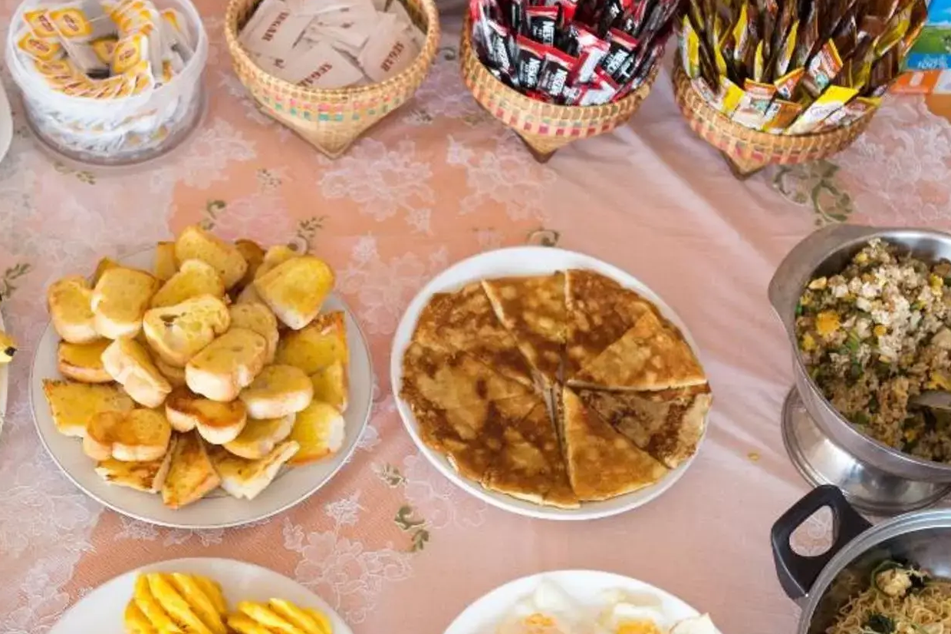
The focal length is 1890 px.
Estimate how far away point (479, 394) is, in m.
1.415
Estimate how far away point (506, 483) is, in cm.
136.3
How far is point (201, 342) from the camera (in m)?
1.338
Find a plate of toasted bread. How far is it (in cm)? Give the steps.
Location: (201, 378)
Edges: (33, 391), (373, 370)
Size in pixels = sqrt((373 - 33)^2 + (391 - 370)^2) = 341 px
Real size ≈ 24.3 cm
Depth = focal length * real size / size in pixels = 1890 * 24.3 / 341 = 134.7 cm
